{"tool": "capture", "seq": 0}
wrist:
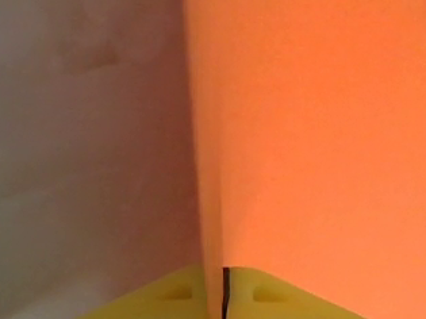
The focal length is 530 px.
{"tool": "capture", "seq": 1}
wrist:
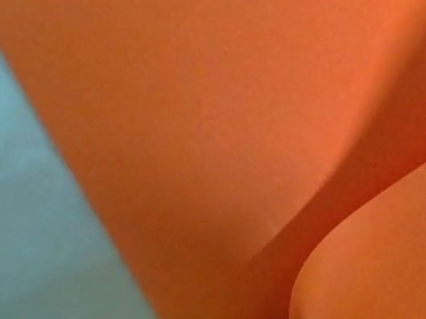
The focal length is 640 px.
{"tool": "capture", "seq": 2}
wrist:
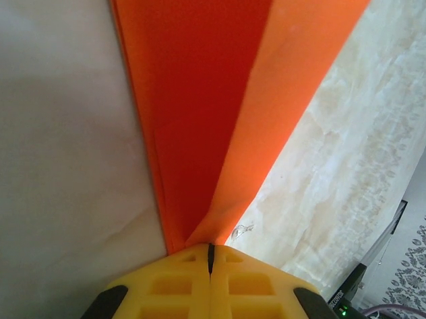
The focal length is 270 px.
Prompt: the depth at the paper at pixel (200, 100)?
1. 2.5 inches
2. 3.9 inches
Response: 1

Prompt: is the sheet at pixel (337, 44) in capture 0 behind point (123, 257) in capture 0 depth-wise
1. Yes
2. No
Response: 1

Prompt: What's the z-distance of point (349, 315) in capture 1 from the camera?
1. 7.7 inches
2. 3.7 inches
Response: 2

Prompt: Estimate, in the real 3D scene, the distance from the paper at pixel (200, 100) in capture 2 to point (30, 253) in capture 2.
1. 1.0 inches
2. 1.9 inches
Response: 2

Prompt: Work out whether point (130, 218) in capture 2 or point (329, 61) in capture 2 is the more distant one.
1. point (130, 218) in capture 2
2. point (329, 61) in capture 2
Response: 2

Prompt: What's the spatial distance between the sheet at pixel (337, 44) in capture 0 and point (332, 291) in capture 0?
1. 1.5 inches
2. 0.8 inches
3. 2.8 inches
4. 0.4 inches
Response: 3

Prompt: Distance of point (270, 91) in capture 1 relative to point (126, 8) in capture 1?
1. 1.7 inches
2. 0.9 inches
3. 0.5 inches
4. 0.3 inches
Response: 2

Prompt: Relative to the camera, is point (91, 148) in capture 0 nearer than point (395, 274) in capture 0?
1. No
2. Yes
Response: 2

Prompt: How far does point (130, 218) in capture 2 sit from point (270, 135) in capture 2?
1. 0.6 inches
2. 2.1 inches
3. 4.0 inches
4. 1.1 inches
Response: 2

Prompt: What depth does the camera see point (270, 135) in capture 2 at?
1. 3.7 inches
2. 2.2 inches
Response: 1

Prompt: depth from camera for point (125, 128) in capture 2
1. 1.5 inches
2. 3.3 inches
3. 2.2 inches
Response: 3

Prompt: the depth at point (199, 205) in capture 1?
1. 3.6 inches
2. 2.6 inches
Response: 1

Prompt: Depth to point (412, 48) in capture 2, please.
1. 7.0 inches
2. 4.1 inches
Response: 1

